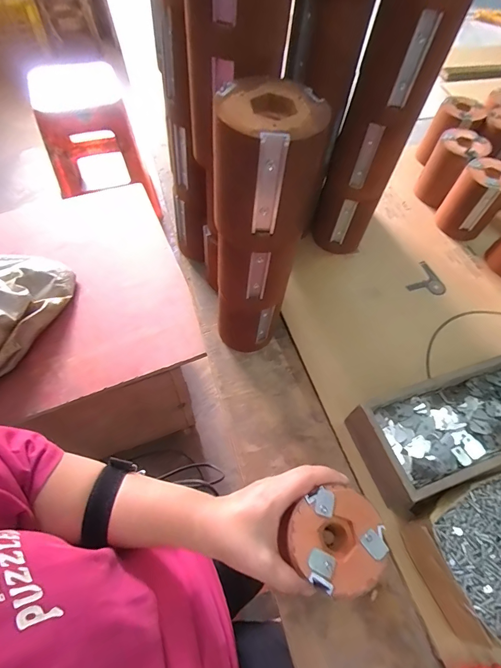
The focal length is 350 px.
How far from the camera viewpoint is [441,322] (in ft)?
1.652

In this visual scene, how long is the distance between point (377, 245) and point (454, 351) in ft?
0.674

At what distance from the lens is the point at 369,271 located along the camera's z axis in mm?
543

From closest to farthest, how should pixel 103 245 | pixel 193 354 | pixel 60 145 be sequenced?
1. pixel 193 354
2. pixel 103 245
3. pixel 60 145

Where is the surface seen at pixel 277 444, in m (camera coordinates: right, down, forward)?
(0.032, 0.132, 0.419)

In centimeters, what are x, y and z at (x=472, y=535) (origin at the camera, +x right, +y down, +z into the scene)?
(21.0, 19.0, 33.2)

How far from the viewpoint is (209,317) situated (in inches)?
19.82

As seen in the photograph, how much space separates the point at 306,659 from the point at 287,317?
0.362 meters

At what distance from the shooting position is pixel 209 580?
1.249 feet

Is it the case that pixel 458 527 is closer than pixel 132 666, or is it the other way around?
pixel 132 666

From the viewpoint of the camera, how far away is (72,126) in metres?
1.150

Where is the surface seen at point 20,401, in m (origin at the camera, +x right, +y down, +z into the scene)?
(-0.426, 0.124, 0.650)

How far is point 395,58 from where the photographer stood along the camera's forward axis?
33.5 centimetres

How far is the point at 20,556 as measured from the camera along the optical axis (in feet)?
0.675

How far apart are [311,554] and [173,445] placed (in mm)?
876

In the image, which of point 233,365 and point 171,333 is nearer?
point 233,365

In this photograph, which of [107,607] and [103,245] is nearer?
[107,607]

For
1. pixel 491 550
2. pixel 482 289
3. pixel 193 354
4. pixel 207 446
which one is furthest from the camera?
pixel 207 446

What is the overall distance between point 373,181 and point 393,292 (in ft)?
0.543

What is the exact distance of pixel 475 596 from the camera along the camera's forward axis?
11.98 inches

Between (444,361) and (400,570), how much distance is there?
0.257 metres

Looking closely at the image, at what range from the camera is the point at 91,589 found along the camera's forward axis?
0.732 feet

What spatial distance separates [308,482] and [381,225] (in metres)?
0.462
